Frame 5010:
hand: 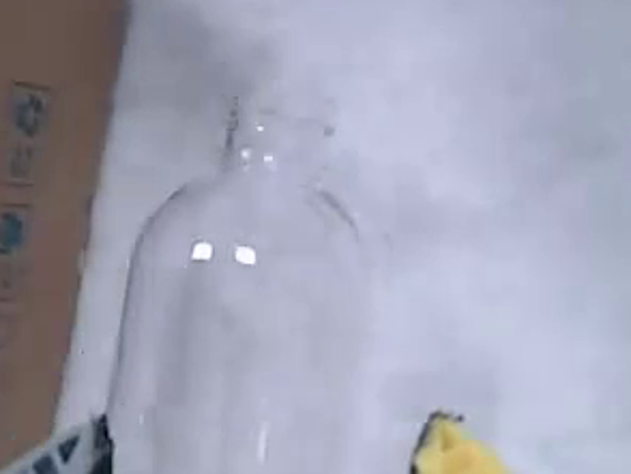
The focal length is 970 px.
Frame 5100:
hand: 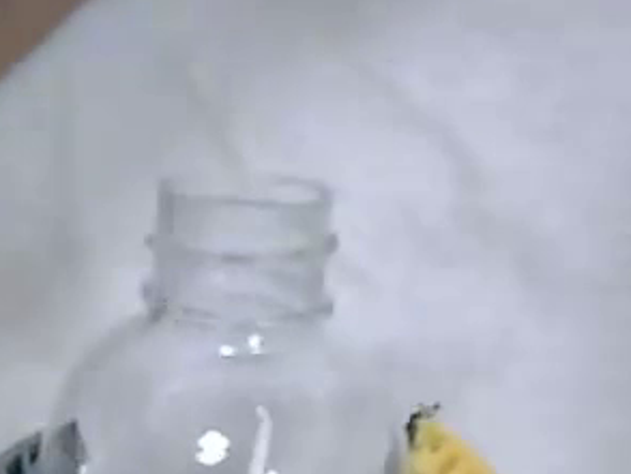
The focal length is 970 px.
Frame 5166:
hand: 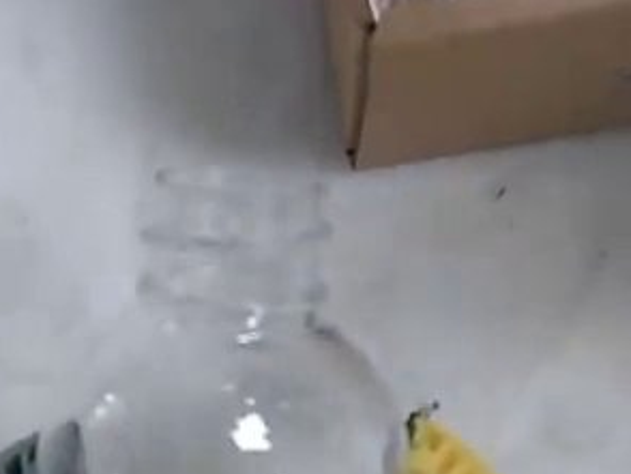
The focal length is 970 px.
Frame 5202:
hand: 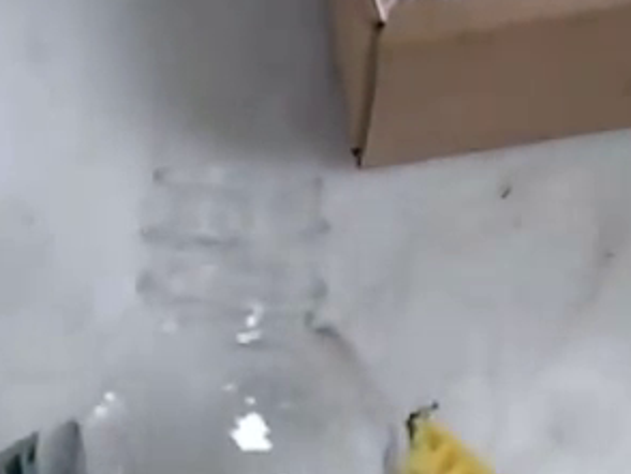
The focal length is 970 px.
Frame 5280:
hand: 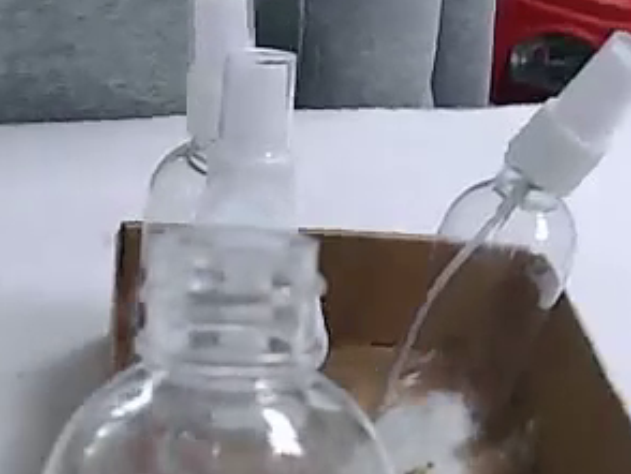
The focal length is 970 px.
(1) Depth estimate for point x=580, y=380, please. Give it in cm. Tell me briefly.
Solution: I'd say 30.7cm.
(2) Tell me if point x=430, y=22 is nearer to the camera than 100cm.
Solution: Yes
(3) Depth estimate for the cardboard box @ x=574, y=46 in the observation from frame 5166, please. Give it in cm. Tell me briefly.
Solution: Estimated at 13.8cm.
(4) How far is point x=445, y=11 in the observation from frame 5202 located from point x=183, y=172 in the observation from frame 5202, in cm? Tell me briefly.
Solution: Approximately 5.9cm.
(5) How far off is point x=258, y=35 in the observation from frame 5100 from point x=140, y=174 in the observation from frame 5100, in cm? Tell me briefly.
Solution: I'd say 3.1cm.
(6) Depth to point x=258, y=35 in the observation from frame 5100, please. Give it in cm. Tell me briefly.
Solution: Around 16.6cm.
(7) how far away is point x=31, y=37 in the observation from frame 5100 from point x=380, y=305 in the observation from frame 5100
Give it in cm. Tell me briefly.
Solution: 7.3cm or so.
